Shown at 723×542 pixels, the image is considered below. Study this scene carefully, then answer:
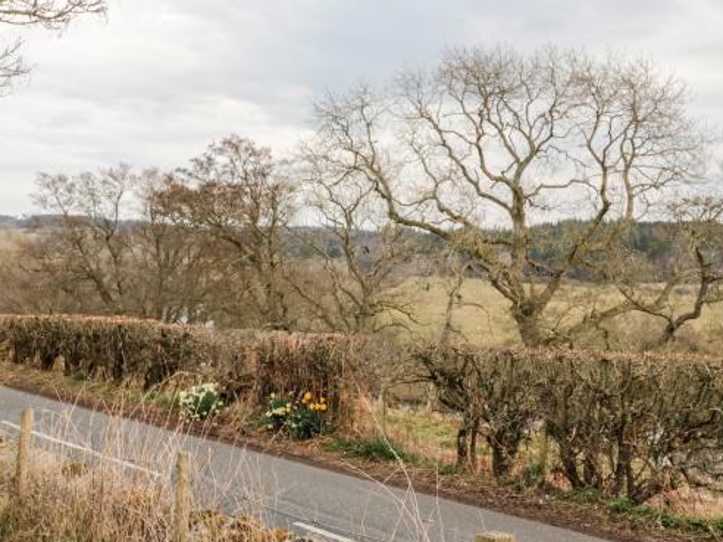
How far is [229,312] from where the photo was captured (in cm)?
3807

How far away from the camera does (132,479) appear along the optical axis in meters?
7.71

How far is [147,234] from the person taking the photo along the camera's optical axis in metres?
44.6

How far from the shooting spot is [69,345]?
25879mm

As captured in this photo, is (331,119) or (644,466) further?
(331,119)

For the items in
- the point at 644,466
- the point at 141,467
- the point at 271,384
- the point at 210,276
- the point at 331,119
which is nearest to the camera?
the point at 141,467

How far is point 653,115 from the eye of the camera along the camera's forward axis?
2819cm

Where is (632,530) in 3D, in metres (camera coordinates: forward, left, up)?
(10.37, -3.18, -3.05)

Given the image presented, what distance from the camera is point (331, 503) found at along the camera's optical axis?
1109 centimetres

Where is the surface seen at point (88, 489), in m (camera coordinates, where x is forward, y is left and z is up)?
(7.71, 2.31, -1.85)

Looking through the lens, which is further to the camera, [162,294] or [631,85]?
[162,294]

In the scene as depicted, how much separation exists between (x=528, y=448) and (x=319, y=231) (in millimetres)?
24574

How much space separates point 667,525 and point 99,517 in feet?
21.7

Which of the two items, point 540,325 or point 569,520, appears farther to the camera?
point 540,325

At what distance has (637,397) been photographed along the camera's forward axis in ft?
36.5

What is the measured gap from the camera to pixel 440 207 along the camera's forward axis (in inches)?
1243

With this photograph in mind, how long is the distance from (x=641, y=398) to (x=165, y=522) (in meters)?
6.46

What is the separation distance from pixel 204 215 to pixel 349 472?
91.0ft

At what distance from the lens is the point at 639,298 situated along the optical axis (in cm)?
2818

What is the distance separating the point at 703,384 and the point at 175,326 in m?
13.7

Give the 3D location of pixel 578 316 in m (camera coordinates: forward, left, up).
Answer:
(29.40, -7.27, -1.53)

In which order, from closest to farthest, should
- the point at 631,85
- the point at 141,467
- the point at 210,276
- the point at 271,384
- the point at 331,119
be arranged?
the point at 141,467
the point at 271,384
the point at 631,85
the point at 331,119
the point at 210,276

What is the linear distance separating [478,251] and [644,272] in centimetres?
540
